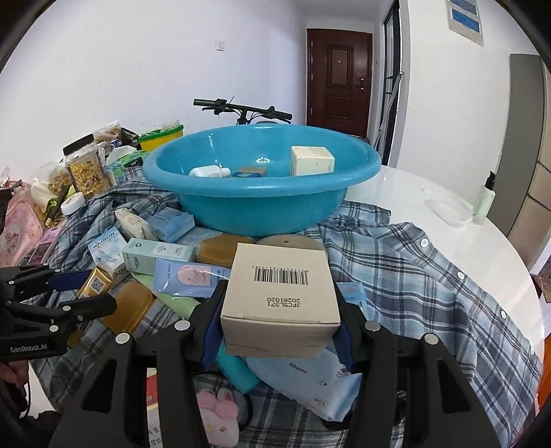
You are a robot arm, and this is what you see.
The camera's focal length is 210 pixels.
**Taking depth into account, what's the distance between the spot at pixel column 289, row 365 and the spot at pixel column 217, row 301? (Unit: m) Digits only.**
0.074

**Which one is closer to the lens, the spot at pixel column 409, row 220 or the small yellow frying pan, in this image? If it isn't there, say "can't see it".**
can't see it

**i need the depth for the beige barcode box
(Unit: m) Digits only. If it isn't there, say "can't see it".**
0.092

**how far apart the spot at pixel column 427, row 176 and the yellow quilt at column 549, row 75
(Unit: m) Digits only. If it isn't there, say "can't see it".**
can't see it

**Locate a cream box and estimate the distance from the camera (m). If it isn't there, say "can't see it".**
column 312, row 160, 0.284m

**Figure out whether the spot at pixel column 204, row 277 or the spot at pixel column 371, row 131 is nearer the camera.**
spot at pixel column 204, row 277

